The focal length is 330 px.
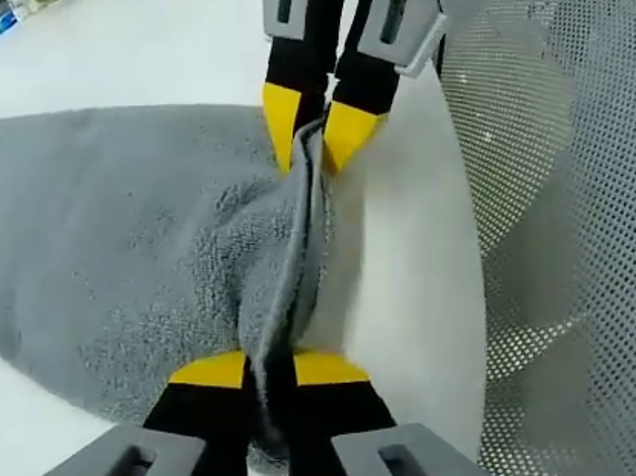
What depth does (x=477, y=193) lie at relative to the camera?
18.4 cm

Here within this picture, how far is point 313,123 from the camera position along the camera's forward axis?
0.472ft

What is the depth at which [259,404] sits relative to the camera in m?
0.090

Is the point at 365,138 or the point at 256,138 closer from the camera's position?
the point at 365,138

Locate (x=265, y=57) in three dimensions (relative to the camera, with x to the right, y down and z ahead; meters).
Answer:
(-0.039, -0.143, 0.228)

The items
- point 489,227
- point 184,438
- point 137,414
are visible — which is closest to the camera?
point 184,438

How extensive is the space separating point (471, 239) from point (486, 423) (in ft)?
0.318

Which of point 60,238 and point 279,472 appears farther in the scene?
point 60,238

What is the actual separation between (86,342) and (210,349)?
0.061 metres

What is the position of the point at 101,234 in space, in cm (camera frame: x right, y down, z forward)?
(-10.8, 0.1, 13.8)

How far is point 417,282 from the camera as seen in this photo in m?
0.152

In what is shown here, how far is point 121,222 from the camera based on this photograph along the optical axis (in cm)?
14.1

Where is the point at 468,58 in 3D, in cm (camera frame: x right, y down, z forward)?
(12.6, -13.8, 21.2)

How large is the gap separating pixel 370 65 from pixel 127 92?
20.8cm

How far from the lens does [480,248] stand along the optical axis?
170 mm

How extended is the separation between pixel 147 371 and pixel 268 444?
0.058 meters

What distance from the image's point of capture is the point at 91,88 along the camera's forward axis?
0.723 feet

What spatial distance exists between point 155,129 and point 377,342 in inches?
6.68

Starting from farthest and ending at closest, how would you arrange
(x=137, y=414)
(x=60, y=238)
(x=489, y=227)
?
1. (x=489, y=227)
2. (x=60, y=238)
3. (x=137, y=414)

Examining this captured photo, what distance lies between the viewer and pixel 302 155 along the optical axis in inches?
5.48

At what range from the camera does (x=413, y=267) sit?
0.155m

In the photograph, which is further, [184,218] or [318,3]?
[184,218]

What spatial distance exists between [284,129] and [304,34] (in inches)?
1.78
